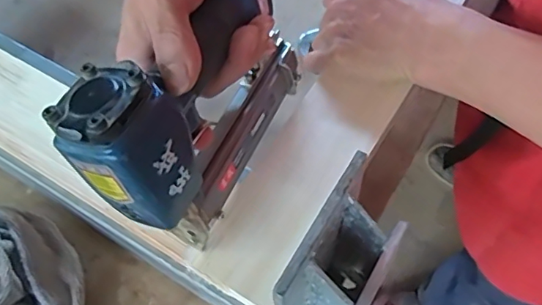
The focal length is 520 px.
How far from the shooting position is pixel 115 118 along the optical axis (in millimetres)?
244

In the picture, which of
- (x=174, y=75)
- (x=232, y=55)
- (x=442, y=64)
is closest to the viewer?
(x=174, y=75)

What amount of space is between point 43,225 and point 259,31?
0.247 m

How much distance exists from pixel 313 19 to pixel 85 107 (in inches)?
15.81

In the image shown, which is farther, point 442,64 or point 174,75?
point 442,64

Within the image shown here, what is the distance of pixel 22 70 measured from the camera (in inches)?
18.05

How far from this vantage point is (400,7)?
0.407 m

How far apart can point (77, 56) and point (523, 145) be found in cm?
47.4

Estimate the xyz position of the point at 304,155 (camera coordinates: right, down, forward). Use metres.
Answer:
(0.026, 0.002, 0.407)

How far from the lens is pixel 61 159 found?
15.99 inches

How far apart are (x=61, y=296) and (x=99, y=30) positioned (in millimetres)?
312

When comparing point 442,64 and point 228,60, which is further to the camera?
point 442,64

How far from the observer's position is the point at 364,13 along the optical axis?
0.419 metres

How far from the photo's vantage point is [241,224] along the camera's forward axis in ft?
1.237

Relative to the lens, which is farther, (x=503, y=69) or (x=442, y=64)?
(x=442, y=64)

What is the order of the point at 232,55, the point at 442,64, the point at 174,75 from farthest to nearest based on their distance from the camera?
the point at 442,64
the point at 232,55
the point at 174,75

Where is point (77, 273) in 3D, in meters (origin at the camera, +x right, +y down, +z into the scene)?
(-0.154, 0.096, 0.413)

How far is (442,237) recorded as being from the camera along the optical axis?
1240mm

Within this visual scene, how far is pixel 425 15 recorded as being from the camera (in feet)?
1.307

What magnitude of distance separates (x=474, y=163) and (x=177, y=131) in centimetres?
43.1

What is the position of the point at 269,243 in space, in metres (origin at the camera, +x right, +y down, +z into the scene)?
(-0.001, 0.065, 0.370)

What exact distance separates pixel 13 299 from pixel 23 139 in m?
0.124

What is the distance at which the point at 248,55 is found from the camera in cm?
32.8
